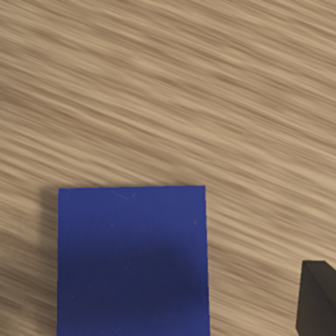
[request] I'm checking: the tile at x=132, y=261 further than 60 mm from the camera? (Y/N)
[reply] Y
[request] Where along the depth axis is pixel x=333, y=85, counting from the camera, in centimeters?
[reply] 13.1 cm
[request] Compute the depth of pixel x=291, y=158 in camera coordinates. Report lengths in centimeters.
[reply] 12.8 cm
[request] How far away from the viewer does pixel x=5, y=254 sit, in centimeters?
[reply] 12.3 cm
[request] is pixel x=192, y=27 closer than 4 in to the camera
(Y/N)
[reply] N
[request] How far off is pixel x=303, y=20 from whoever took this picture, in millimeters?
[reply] 134 mm
